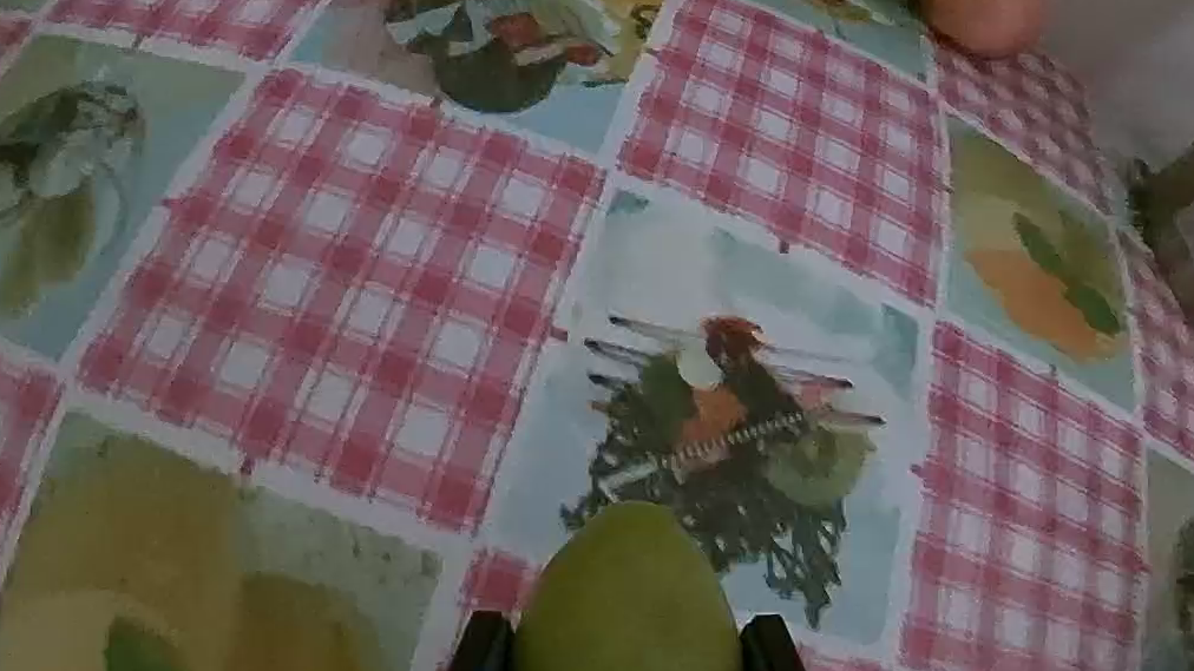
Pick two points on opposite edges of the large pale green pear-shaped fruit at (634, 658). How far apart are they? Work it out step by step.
Real size ≈ 3.5 cm
Endpoints: (512, 658), (740, 658)
Size in pixels = 740 - 512 = 228 px
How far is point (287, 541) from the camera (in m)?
0.164
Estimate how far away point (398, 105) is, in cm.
21.0
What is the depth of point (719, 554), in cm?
19.3
